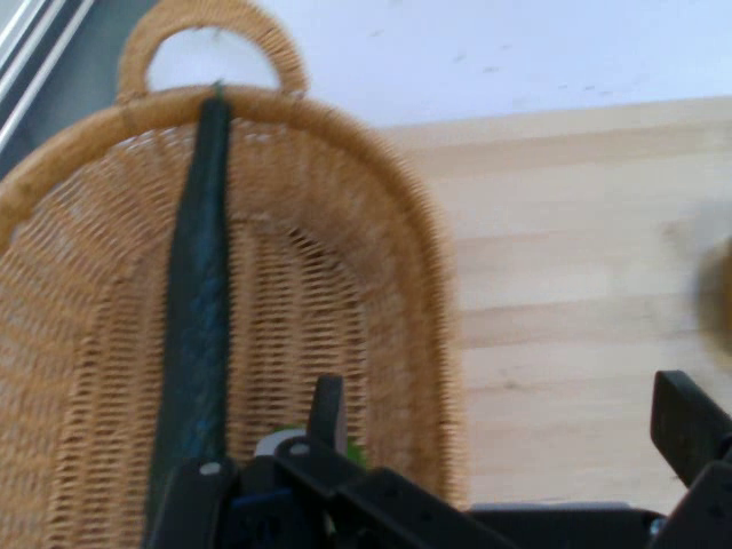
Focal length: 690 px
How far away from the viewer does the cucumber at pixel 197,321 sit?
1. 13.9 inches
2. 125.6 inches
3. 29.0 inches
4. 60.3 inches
1

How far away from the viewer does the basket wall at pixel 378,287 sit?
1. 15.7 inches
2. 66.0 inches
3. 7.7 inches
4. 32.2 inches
1

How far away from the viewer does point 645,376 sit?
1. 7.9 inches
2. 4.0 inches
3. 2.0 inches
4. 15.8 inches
4

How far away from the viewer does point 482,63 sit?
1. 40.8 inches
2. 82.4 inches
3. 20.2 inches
3

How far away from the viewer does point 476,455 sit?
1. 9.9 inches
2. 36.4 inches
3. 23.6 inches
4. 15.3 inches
4

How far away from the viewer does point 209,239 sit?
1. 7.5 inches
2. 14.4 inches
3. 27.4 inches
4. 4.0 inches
2

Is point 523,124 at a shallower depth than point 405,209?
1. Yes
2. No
2

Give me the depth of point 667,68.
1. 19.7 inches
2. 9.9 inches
1

